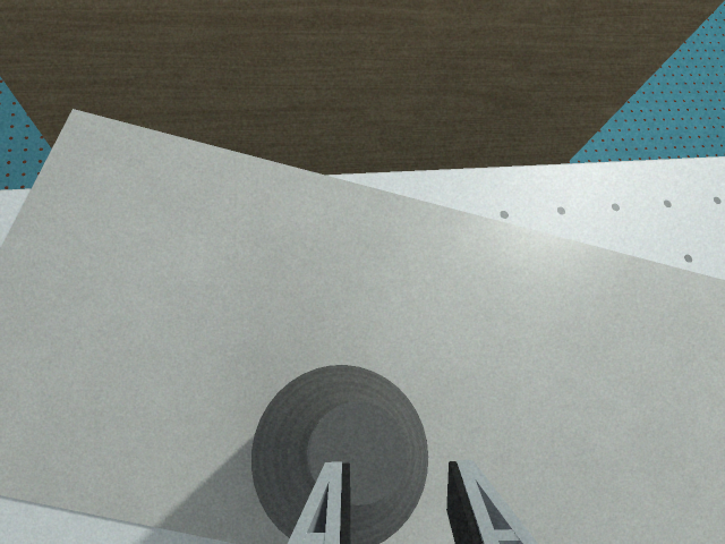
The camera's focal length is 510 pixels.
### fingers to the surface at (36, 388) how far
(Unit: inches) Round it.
That's about 10 inches.

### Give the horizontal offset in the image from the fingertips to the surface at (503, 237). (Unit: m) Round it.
0.09 meters to the right to line up with the surface at (503, 237).

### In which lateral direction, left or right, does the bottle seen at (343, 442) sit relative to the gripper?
Should be left.

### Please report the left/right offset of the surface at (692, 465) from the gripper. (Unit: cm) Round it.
Approximately 20 centimeters to the right.

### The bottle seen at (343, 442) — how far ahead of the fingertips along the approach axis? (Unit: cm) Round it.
4 centimeters forward.

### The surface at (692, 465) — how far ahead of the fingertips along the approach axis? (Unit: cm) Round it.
The surface at (692, 465): 17 centimeters.

